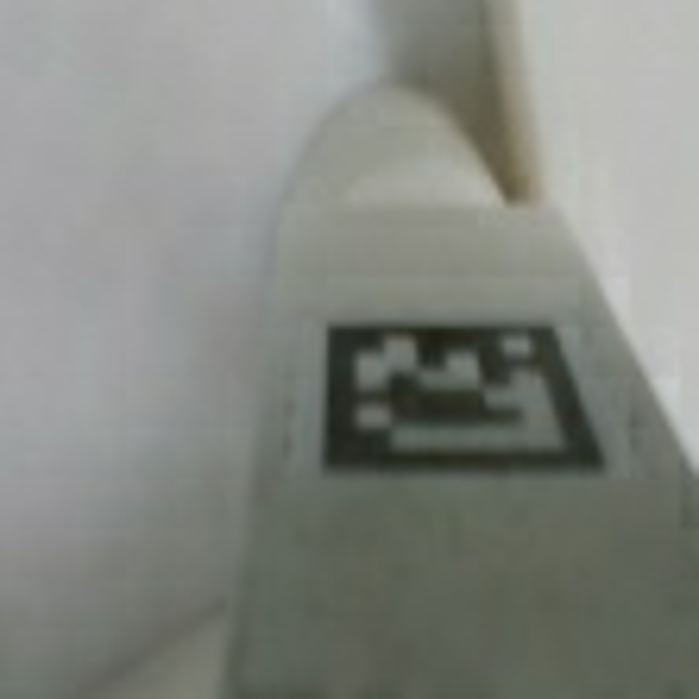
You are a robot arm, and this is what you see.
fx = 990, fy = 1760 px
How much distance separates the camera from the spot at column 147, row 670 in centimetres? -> Close to 15.4 centimeters.
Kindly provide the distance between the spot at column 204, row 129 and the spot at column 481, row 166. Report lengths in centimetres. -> Approximately 3.9 centimeters.
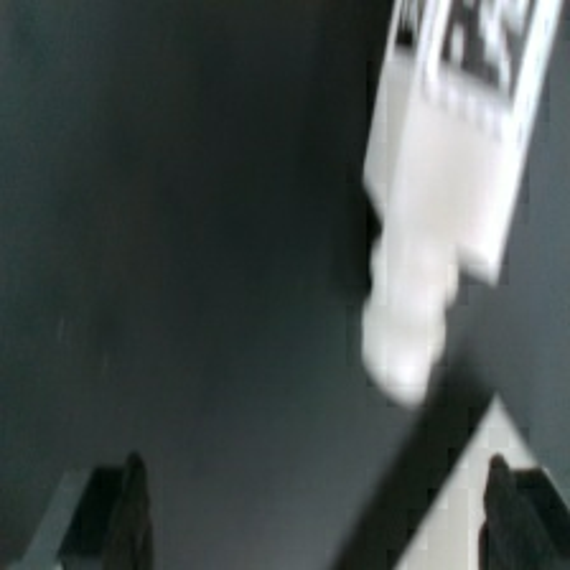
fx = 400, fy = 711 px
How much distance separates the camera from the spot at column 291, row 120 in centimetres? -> Close to 13.2 centimeters.
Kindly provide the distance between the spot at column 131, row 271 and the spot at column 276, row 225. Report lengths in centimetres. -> Approximately 5.0 centimeters.
